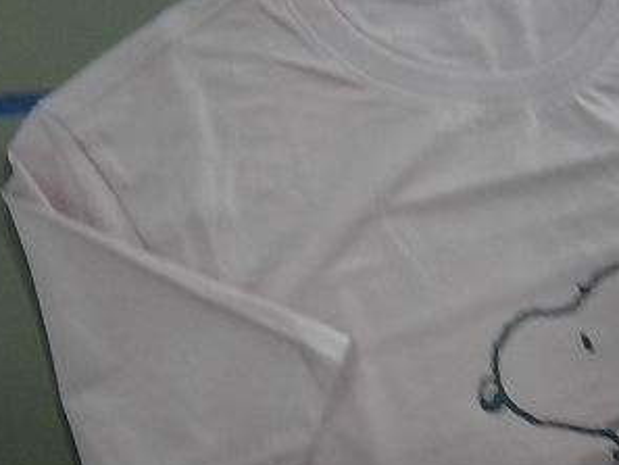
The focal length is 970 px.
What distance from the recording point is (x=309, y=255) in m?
0.421

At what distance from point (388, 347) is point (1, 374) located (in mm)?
163

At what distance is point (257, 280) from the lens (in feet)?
1.362

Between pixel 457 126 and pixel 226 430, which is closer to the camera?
pixel 226 430

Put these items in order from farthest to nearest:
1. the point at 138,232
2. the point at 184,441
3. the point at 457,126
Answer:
the point at 457,126
the point at 138,232
the point at 184,441

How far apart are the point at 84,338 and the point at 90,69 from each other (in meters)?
0.123

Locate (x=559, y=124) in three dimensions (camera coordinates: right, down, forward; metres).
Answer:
(0.118, -0.051, 0.458)

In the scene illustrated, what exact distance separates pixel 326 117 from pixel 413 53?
5.4 cm

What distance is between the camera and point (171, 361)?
397 millimetres

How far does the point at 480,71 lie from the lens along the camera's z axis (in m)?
0.461

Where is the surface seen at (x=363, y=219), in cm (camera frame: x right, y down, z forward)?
(2.4, -0.5, 43.0)

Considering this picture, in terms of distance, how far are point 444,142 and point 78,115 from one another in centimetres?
16.4

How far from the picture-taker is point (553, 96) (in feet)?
1.513

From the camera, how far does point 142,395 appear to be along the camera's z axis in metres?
0.392

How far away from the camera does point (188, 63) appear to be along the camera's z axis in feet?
1.475

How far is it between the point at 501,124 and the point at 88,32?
0.195 meters

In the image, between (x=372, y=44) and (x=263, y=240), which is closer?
(x=263, y=240)

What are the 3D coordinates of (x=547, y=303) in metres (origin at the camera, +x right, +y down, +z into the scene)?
(0.107, 0.032, 0.433)

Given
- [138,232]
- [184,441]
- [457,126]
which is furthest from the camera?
[457,126]

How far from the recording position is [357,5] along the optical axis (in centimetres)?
46.7

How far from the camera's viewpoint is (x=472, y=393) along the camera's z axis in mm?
417
